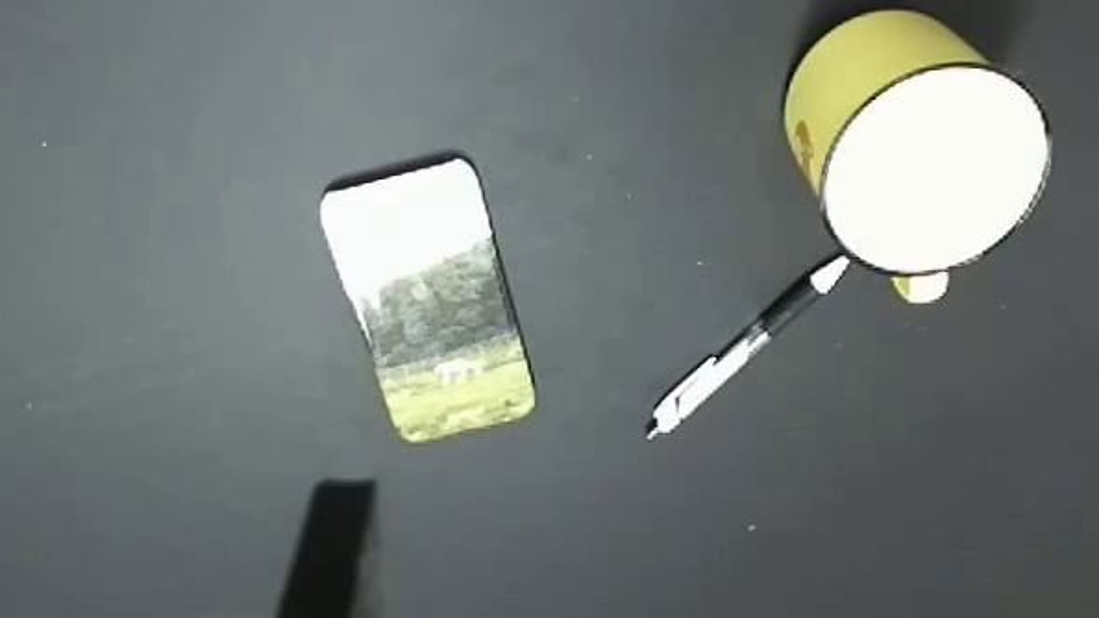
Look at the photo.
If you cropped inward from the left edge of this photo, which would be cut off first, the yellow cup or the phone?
The phone.

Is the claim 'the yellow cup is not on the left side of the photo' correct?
Yes.

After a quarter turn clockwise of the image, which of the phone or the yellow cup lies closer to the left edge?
The phone.

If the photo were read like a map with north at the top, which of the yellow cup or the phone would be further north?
The yellow cup.

